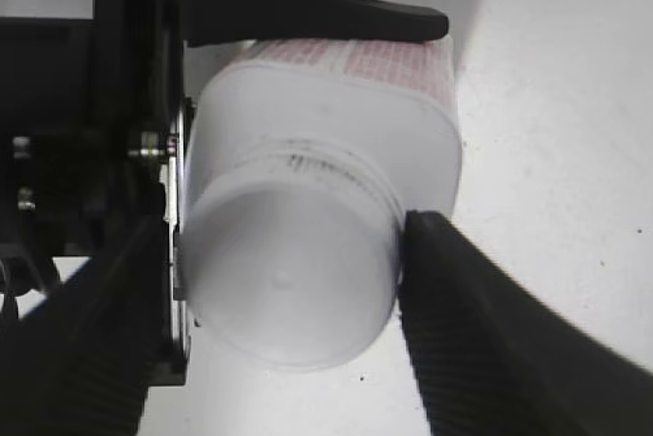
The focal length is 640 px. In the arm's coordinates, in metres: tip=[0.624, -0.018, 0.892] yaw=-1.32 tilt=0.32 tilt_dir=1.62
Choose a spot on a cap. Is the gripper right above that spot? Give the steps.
Cap: at (289, 276)
Where the gripper would land: (282, 262)
Offset right in the picture ≈ 0.004 m
Offset up in the picture ≈ 0.003 m
Picture right, in the arm's axes = (cos(yaw), sin(yaw)) = (cos(-1.32), sin(-1.32)) = (0.248, -0.969)
Picture up, in the arm's axes = (-sin(yaw), cos(yaw)) = (0.969, 0.248)
Move = offset right · picture right + offset up · picture up = 0.004 · (0.248, -0.969) + 0.003 · (0.969, 0.248) = (0.004, -0.003) m
Target = tip + move = (0.624, -0.018) + (0.004, -0.003) = (0.628, -0.021) m
Length of the move = √(0.004² + (-0.003)²) = 0.005 m
Lined up (within 0.02 m)? 0.005 < 0.02, so yes
